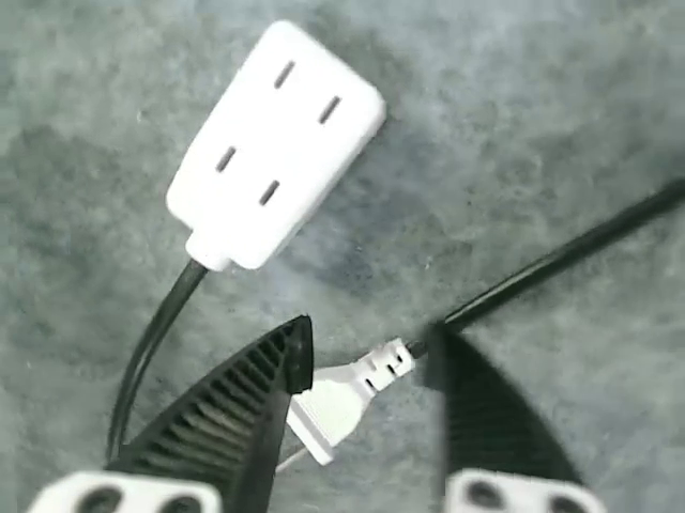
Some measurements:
Could you tell me the width of the outlet socket at (276, 144)? A rough figure will do.
=> 3 cm
What's your best estimate of how long the outlet socket at (276, 144) is? A rough figure will do.
=> 6 cm
